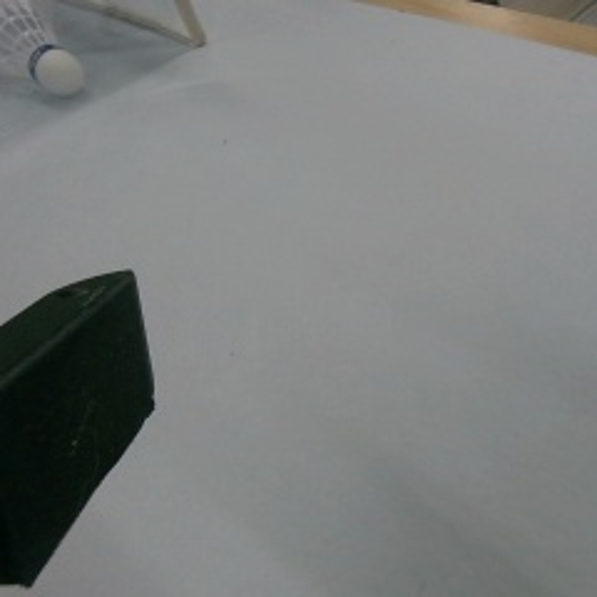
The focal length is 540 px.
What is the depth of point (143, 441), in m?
0.18
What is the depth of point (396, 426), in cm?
17.8
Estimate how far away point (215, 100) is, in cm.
32.8
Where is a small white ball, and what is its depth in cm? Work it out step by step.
Location: (58, 68)
Opposite edges: (44, 88), (75, 57)
Apparent size = √((75 − 44)² + (88 − 57)²) = 44 px
True size ≈ 2.7 cm
Depth = focal length × true size / apparent size = 540 × 2.7 / 44 = 33.1 cm
